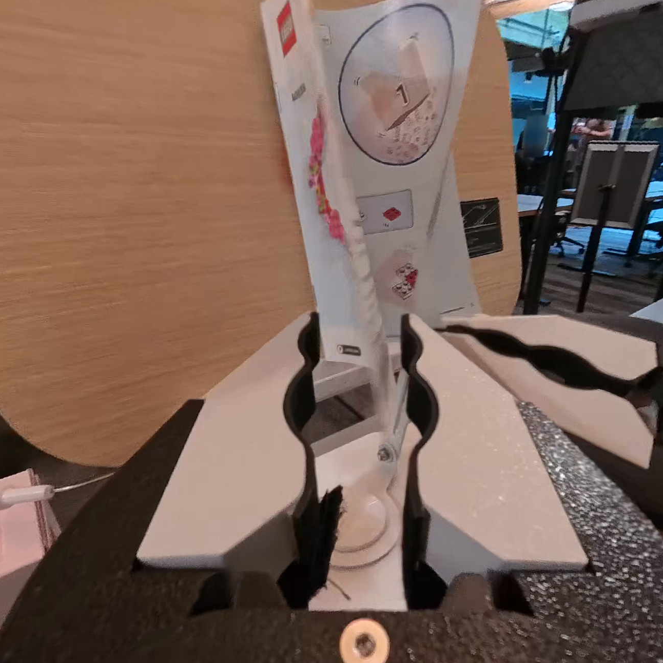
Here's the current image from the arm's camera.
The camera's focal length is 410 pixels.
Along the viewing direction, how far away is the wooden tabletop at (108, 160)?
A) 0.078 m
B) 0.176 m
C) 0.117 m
B) 0.176 m
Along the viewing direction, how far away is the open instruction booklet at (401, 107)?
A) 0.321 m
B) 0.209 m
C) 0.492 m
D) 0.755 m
B) 0.209 m
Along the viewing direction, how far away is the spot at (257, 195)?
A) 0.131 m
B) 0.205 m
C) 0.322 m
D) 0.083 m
B) 0.205 m
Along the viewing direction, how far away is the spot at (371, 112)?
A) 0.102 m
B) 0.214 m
B) 0.214 m
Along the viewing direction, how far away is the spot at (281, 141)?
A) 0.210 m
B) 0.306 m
A) 0.210 m
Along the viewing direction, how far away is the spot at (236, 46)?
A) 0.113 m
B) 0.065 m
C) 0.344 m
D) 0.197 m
D) 0.197 m
